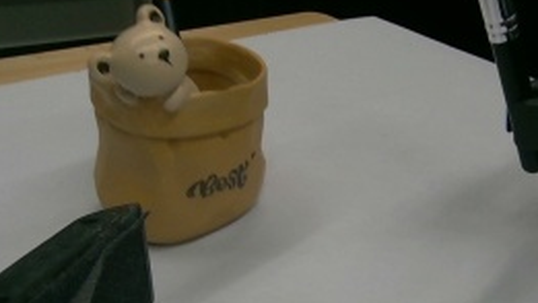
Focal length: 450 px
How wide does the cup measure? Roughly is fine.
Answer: Just about 7 cm.
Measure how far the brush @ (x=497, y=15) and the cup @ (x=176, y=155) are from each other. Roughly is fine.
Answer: Estimated: 15 cm.
